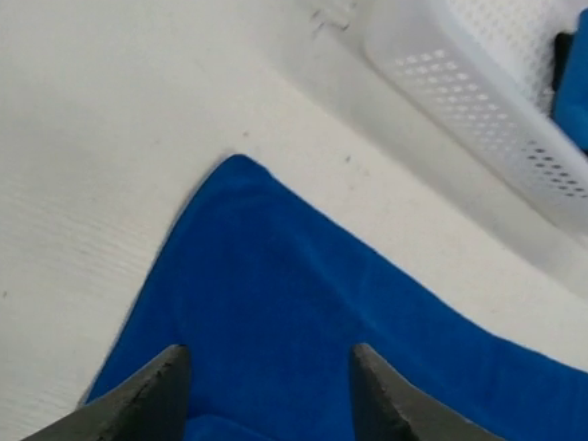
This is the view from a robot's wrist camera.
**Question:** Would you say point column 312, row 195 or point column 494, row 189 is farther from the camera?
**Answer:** point column 494, row 189

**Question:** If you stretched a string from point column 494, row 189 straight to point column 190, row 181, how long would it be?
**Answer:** 27 centimetres

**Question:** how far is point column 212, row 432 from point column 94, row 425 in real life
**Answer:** 23 centimetres

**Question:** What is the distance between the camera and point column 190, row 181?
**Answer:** 30 centimetres

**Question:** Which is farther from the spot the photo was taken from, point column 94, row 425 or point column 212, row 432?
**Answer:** point column 212, row 432

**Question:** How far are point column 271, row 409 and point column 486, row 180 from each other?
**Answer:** 26 centimetres

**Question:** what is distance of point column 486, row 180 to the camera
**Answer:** 43 centimetres

